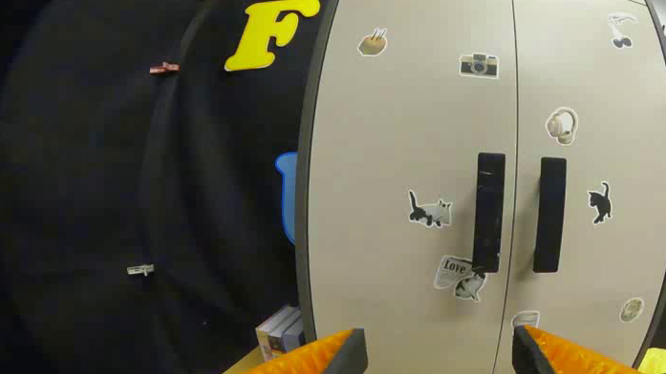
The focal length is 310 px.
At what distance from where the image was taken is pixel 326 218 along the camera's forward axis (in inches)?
15.15

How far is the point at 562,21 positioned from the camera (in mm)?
269

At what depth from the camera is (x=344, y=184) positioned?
37.5 cm

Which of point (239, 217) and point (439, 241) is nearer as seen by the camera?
point (439, 241)

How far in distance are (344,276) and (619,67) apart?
1.625 ft

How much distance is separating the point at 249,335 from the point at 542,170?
1033mm

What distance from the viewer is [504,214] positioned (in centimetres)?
30.2

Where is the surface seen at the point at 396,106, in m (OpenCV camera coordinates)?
(0.072, -0.111, 0.352)

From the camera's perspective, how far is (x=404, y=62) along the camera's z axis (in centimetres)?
34.9

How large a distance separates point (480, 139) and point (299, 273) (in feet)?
0.995

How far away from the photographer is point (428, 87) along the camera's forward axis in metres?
0.338

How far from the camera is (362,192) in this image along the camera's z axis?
36.7 centimetres

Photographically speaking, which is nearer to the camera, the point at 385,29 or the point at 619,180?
the point at 619,180

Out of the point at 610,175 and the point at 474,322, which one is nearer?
the point at 610,175

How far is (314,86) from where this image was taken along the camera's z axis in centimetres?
38.9

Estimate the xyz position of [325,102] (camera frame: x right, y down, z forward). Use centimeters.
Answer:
(-1.5, -12.2, 38.4)

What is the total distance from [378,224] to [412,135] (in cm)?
12.7

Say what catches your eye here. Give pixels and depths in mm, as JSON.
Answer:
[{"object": "tall beige shoe cabinet", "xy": [412, 300], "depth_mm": 350}]
